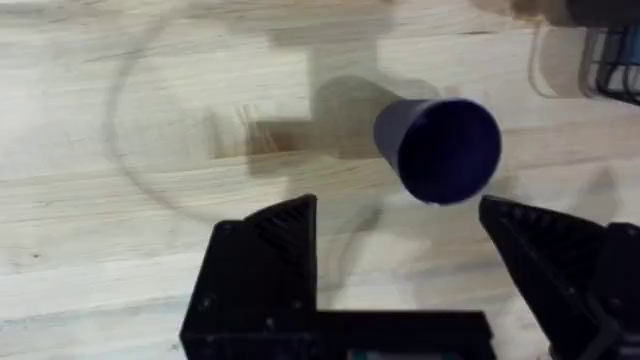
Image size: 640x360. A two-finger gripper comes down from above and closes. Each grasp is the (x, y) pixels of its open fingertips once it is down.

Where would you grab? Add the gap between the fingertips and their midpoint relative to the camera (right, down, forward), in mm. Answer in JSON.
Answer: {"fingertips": [[407, 200], [464, 92]], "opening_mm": 90, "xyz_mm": [90, -27, 278]}

